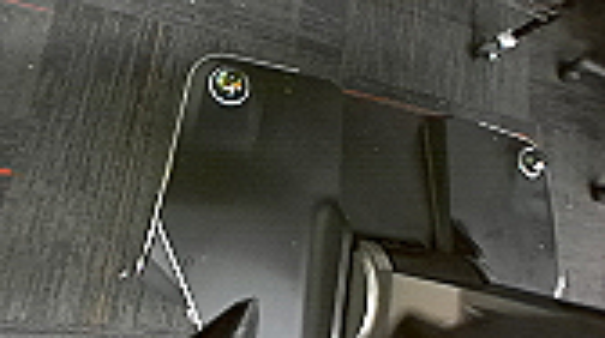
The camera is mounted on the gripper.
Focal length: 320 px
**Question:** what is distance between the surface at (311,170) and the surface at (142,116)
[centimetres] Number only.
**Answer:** 42.5

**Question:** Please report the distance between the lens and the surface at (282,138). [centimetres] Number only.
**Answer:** 44.5

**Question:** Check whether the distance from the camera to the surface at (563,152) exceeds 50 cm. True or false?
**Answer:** True

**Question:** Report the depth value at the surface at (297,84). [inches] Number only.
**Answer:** 18.7

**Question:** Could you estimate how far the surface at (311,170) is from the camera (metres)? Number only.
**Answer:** 0.445

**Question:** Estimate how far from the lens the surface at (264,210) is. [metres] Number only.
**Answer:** 0.410

